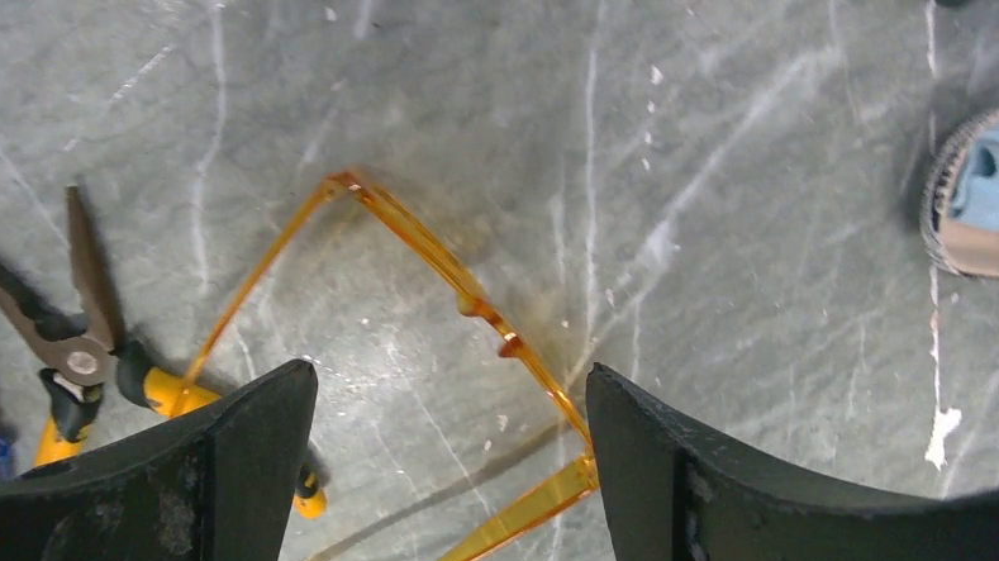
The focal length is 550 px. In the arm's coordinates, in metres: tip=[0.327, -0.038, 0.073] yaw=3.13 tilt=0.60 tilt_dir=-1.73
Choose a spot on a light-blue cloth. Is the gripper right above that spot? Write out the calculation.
Light-blue cloth: pixel (980, 196)
Spot straight below the gripper: (438, 303)
Offset right in the image ≈ 0.200 m
Offset up in the image ≈ 0.042 m
Image right, in the arm's axes = (cos(yaw), sin(yaw)) = (cos(3.13), sin(3.13)) = (-1.000, 0.012)
Image up, in the arm's axes = (-sin(yaw), cos(yaw)) = (-0.012, -1.000)
Move = offset right × image right + offset up × image up = 0.200 × (-1.000, 0.012) + 0.042 × (-0.012, -1.000) = (-0.201, -0.040) m
New position = tip + move = (0.327, -0.038) + (-0.201, -0.040) = (0.126, -0.078) m
Length of the move = √((-0.201)² + (-0.040)²) = 0.205 m
Lined up (within 0.02 m)? 0.205 ≥ 0.02, so no
